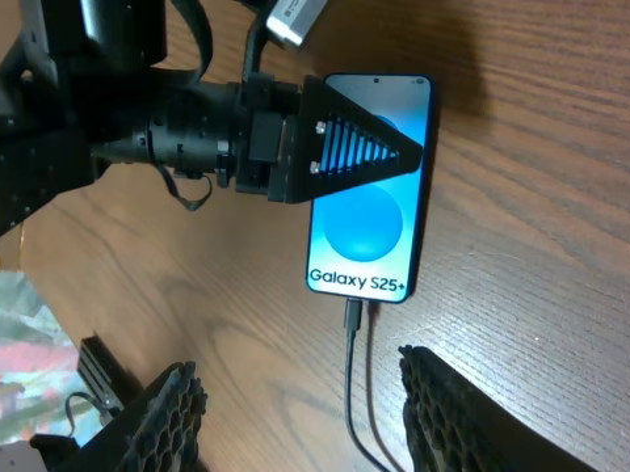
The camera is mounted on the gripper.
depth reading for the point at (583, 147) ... 0.244 m
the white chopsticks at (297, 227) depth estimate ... Not in this picture
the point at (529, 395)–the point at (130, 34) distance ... 0.303 m
